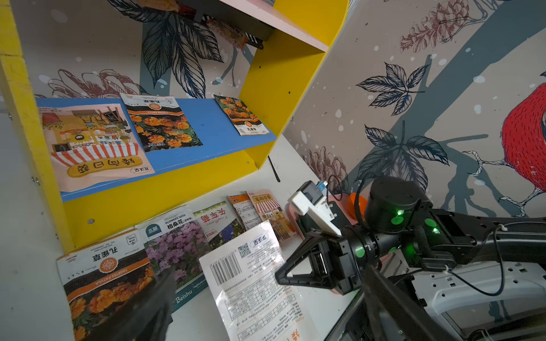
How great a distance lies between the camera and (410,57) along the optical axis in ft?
2.10

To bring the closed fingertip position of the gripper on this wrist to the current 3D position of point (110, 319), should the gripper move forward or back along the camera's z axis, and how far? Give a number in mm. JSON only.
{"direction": "back", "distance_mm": 31}

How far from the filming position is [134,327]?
67 mm

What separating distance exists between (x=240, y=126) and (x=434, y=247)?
0.47 metres

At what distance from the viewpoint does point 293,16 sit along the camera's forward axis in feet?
1.62

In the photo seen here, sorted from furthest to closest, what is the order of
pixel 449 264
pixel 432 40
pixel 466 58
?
pixel 432 40 → pixel 466 58 → pixel 449 264

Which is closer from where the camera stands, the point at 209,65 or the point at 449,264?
the point at 449,264

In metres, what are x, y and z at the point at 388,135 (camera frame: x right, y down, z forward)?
(0.440, -0.107, 0.713)

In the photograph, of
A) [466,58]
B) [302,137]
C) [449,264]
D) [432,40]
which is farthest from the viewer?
[302,137]

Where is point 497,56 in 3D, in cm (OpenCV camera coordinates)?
(60.8, -27.5, 51.0)

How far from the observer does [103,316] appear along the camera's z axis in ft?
0.93

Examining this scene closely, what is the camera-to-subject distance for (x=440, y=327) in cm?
6.1

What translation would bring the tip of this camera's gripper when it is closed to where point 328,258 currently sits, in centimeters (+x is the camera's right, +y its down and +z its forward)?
(8.5, 7.5, 18.3)

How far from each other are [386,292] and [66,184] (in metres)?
0.36

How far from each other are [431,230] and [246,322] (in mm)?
285

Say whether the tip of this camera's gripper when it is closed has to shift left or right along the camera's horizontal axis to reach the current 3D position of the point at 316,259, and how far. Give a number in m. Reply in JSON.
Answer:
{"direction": "right", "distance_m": 0.069}

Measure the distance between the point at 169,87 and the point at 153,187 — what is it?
0.35 meters

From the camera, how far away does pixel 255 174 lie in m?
0.67

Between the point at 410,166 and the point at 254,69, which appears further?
the point at 410,166

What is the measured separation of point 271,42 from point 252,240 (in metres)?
0.51

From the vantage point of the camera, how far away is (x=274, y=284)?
282mm

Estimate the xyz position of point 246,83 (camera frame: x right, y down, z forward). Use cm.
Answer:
(-7.6, -25.6, 63.6)

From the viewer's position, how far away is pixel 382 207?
259mm

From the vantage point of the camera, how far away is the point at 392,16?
661 mm

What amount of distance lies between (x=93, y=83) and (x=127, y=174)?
15.71 inches

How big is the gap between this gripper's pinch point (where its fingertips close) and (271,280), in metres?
0.21
